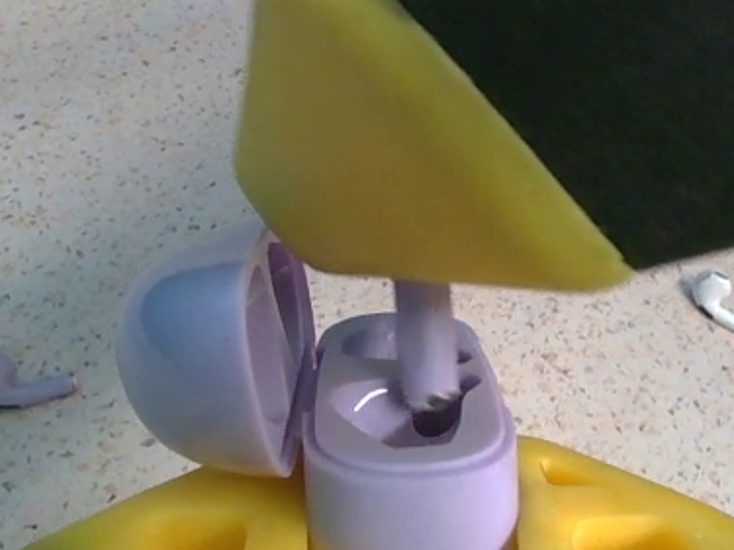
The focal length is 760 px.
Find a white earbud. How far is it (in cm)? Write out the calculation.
Position in the image: (709, 290)
Opposite edges: (701, 272), (733, 331)
Apparent span = √((733 − 701)² + (331 − 272)²) = 67 px
True span ≈ 2.7 cm
Distance = focal length × true span ÷ apparent span = 760 × 2.7 ÷ 67 = 30.6 cm
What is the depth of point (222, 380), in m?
0.07
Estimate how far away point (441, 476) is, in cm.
6.4
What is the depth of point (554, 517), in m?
0.07
